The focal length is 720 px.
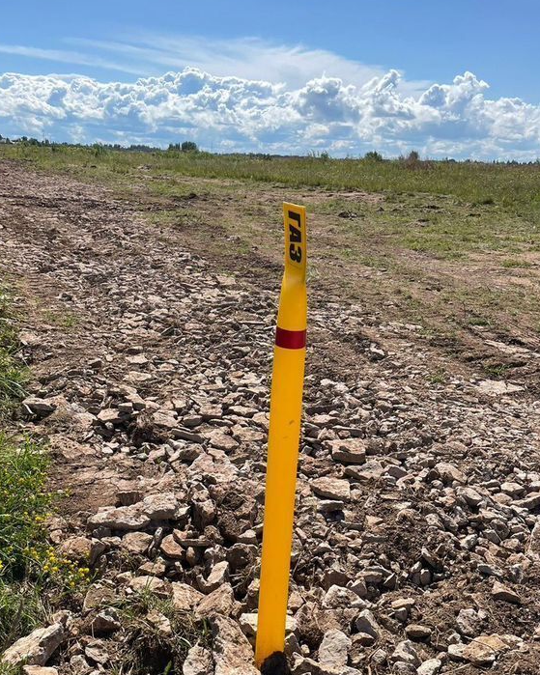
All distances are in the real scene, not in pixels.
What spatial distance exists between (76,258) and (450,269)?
5.20 meters

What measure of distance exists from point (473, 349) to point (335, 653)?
4.35 meters

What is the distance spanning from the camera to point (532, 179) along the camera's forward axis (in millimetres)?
21718

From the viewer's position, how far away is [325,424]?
15.7ft

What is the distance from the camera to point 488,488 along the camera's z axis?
4116 millimetres

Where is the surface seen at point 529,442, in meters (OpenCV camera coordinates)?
(1.70, 0.69, 4.73)

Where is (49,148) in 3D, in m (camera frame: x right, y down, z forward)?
(-11.92, -10.24, 38.86)

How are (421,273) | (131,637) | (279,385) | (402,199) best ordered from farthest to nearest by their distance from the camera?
(402,199) → (421,273) → (131,637) → (279,385)

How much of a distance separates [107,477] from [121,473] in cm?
9

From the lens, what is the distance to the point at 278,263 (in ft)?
32.6

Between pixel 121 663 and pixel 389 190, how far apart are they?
59.5 ft

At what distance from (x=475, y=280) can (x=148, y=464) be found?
256 inches

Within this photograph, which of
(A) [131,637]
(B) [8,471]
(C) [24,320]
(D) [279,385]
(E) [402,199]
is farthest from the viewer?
(E) [402,199]

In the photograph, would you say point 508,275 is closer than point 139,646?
No

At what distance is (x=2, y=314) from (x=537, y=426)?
184 inches

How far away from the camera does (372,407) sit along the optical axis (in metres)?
5.12

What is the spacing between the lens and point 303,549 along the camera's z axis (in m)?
3.46

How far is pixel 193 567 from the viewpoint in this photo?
3277 millimetres

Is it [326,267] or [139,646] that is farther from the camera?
[326,267]

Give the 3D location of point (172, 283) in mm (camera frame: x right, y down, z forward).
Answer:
(-1166, -647, 8592)

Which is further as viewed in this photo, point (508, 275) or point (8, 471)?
point (508, 275)

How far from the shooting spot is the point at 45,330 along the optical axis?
6.44 metres

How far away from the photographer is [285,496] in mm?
2403
